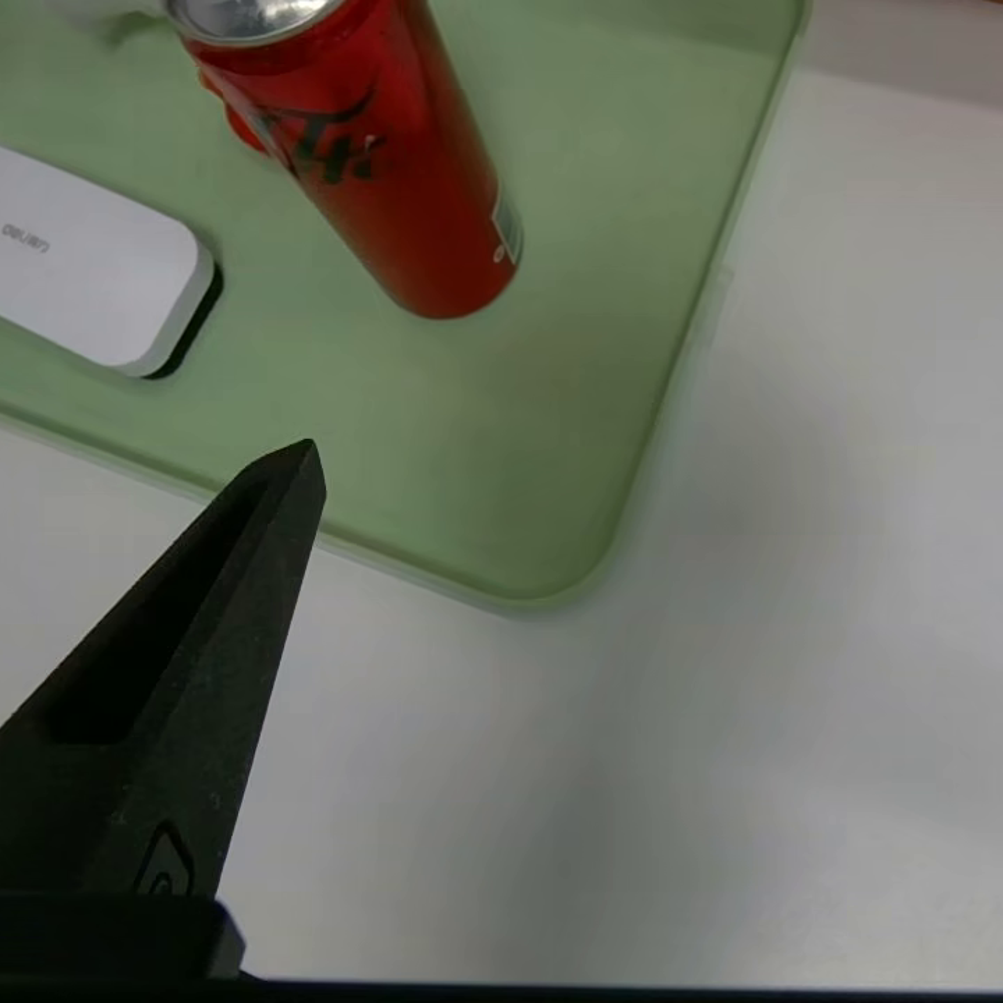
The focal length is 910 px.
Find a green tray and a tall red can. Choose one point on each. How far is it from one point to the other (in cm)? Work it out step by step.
Green tray: pixel (477, 415), depth ~ 32.3 cm
Tall red can: pixel (329, 71), depth ~ 20.3 cm
Offset across the image ~ 6.8 cm
Depth offset = 32.3 - 20.3 = 12.0 cm
Straight-line distance = sqrt(offset across the image**2 + depth offset**2) = sqrt(6.8**2 + 12.0**2) = 13.8 cm
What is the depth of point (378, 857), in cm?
29.9
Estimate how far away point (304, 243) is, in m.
0.35
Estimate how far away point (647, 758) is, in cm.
29.1
